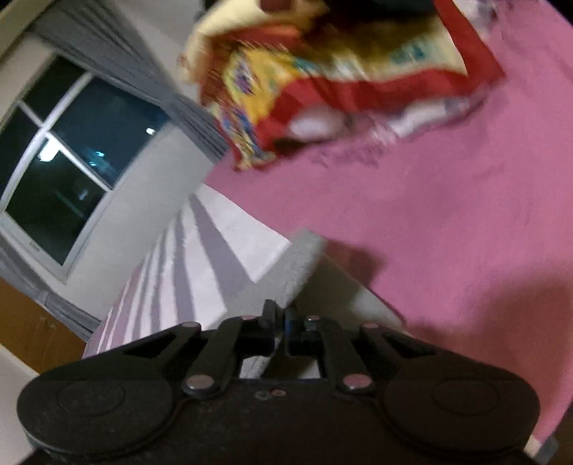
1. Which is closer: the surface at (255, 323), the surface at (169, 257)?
surface at (255, 323)
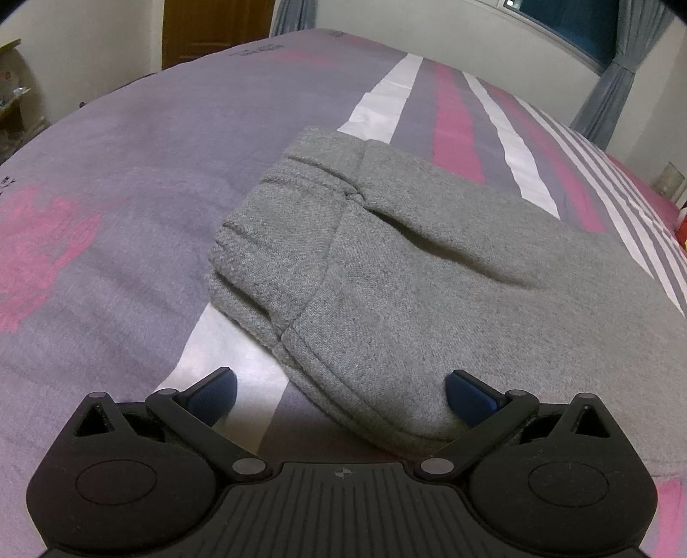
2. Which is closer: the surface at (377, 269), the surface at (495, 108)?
surface at (377, 269)
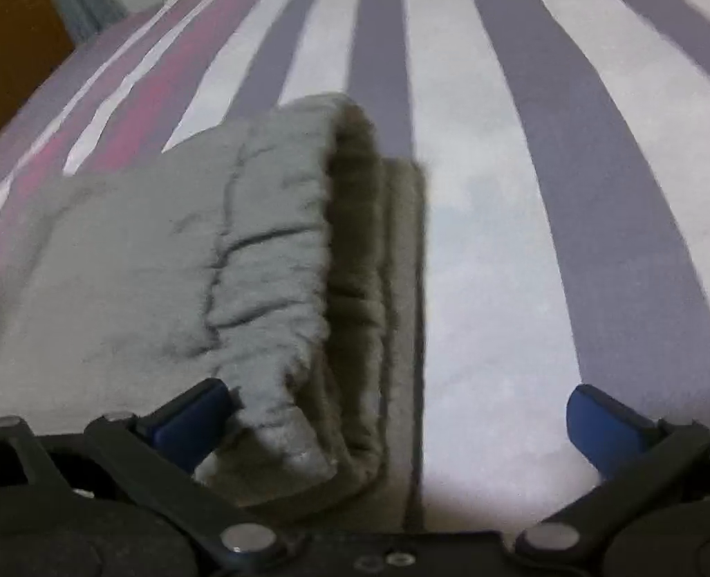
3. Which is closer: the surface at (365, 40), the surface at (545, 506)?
surface at (545, 506)
